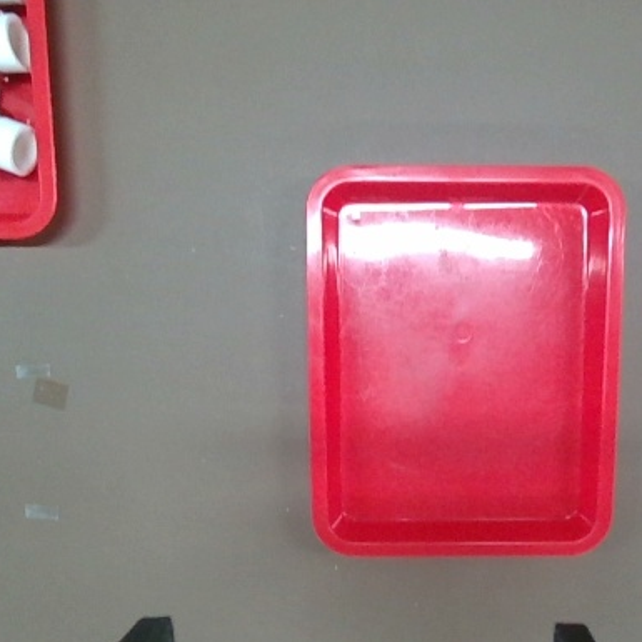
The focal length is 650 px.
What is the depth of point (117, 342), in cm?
57.4
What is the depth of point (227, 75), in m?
0.543
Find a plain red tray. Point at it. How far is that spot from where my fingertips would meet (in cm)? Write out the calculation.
Where the fingertips would meet: pixel (370, 636), depth ≈ 16.4 cm
Plain red tray: pixel (466, 285), depth ≈ 56.7 cm
Forward = object depth − fingertip depth = 56.7 − 16.4 = 40.3 cm
Right of the fingertips ≈ 5.7 cm
Down from the fingertips ≈ -16.1 cm
Straight-line distance = √(forward² + right² + down²) = √(40.3² + 5.7² + (-16.1)²) = 43.8 cm
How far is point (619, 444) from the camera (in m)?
0.588
